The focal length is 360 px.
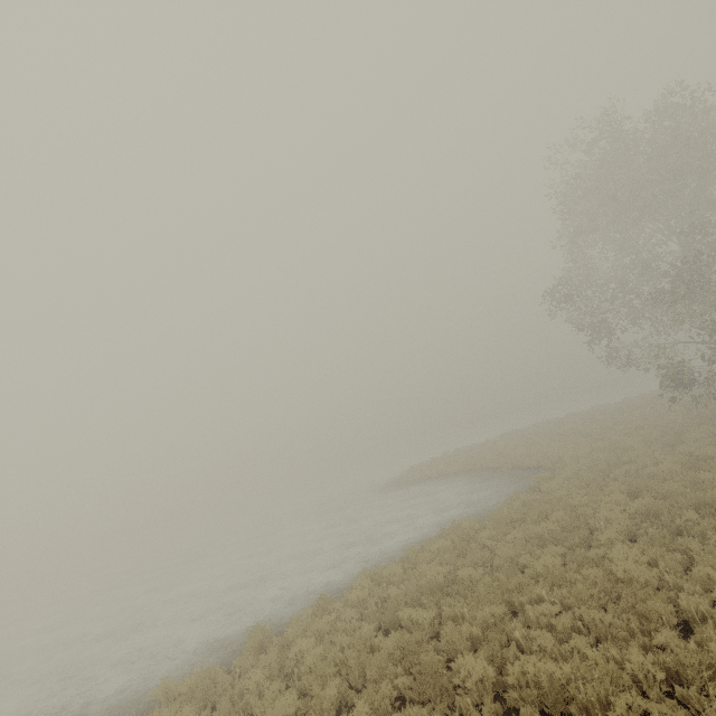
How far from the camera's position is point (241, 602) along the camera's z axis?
45.3ft

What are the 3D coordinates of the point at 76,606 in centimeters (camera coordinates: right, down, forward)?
(-1657, 1466, 2108)

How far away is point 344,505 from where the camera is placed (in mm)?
27578

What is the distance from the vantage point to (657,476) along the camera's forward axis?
41.2 ft

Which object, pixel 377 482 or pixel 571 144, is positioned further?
pixel 377 482

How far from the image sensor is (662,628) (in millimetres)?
5539

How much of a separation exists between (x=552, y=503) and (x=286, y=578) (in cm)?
1081

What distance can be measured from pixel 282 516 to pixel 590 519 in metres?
26.3

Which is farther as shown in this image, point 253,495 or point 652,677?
point 253,495

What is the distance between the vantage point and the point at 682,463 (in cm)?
1262

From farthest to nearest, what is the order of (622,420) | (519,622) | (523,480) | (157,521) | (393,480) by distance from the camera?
(157,521) > (393,480) > (622,420) > (523,480) > (519,622)

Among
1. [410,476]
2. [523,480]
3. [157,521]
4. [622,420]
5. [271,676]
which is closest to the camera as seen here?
[271,676]

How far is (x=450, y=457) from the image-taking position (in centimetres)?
3284

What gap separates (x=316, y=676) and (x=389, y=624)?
211 cm

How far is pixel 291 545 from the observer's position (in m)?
20.4

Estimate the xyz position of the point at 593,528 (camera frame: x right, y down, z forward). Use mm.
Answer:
(6712, 4862, 10203)

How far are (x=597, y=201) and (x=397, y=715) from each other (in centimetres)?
2709

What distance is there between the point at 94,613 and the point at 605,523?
23869mm

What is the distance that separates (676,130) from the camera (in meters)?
17.9

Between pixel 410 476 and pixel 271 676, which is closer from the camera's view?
pixel 271 676

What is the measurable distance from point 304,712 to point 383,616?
3042 mm

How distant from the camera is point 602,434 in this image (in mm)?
23094
